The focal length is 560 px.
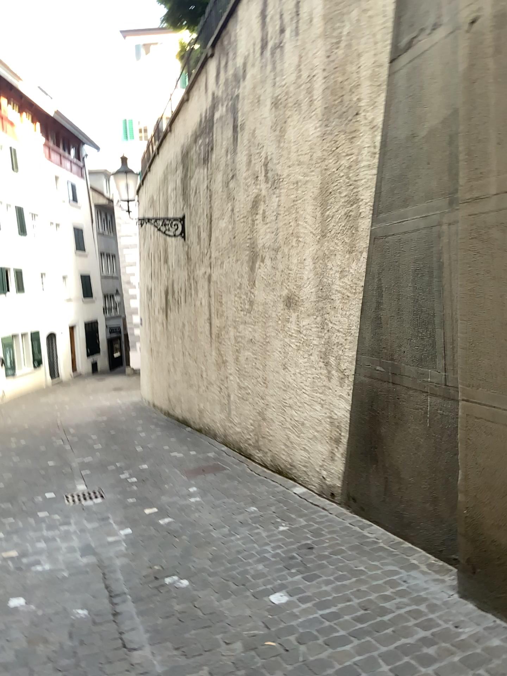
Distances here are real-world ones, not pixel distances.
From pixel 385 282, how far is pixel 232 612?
6.67ft

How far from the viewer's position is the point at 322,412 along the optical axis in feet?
14.8

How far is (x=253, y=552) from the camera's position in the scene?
3.61 meters

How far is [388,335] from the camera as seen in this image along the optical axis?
11.3 feet

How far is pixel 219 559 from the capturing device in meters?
3.56

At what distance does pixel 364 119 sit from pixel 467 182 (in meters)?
1.43

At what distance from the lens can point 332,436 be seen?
4.35 meters

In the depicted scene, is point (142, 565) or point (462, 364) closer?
point (462, 364)

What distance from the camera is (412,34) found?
9.86 ft

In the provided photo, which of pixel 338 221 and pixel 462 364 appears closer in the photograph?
pixel 462 364

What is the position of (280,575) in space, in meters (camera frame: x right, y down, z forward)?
(0.16, 1.39, 3.18)

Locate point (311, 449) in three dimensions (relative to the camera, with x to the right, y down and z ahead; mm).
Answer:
(506, 1010, 4789)

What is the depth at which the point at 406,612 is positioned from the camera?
8.53ft

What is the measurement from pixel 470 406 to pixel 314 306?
7.08 ft

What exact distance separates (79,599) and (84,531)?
44.6 inches

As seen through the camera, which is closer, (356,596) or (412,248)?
(356,596)

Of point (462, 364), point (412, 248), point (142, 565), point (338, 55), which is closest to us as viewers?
point (462, 364)

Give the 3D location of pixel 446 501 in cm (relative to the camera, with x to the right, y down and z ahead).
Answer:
(105, 92, 303)

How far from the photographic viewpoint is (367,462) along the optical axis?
392cm

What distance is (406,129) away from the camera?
3082 mm

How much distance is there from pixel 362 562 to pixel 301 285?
2.38 metres

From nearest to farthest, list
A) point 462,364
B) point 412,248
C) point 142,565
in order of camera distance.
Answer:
point 462,364
point 412,248
point 142,565

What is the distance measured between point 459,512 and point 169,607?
5.20 feet
